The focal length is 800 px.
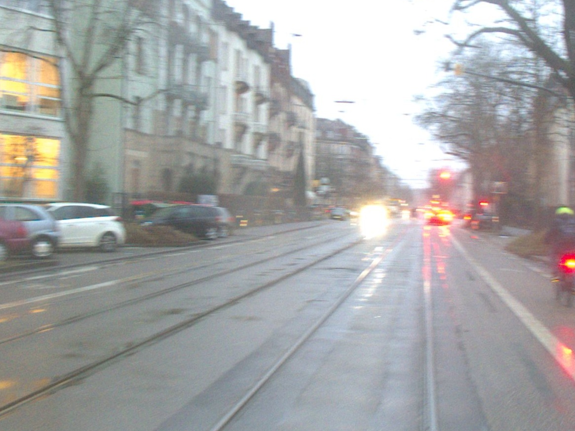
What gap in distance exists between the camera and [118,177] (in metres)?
44.8

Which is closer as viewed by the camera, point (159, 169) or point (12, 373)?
point (12, 373)

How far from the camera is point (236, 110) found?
7060cm

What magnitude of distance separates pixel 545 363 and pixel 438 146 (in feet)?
232

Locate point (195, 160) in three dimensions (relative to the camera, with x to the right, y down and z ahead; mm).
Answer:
(-6077, -3495, 52418)

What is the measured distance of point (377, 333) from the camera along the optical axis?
384 inches

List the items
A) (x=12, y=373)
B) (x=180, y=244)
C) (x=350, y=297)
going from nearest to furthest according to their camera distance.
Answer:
(x=12, y=373) < (x=350, y=297) < (x=180, y=244)

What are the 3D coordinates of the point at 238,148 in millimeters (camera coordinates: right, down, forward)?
(-4399, -5791, 71810)

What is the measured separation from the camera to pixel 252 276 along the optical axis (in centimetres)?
1702

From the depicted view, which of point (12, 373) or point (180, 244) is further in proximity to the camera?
point (180, 244)

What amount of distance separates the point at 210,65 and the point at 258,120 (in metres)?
17.0

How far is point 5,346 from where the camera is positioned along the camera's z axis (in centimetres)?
813

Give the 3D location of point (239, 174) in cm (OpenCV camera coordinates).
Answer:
(-437, -354, 7173)

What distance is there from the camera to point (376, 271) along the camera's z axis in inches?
747

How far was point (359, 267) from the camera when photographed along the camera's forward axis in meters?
20.6

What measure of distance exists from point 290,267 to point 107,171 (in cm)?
2691

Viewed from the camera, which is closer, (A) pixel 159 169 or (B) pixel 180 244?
(B) pixel 180 244

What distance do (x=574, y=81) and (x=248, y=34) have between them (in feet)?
183

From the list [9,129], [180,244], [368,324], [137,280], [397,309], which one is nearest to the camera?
[368,324]

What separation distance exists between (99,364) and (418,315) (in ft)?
18.4

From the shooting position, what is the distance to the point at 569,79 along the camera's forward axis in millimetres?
24970

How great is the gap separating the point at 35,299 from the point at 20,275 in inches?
179

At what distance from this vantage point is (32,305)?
11.4m
